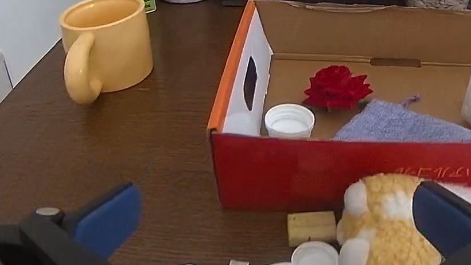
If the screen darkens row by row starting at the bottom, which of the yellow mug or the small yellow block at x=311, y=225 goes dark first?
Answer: the small yellow block
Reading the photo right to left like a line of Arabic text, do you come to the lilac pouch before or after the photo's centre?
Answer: before
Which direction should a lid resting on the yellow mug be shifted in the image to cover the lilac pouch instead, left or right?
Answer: right
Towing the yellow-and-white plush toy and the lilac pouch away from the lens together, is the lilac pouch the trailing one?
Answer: no
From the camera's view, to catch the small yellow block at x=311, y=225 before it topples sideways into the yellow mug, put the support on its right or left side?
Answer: left
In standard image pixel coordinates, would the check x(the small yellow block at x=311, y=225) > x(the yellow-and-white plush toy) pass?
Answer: no
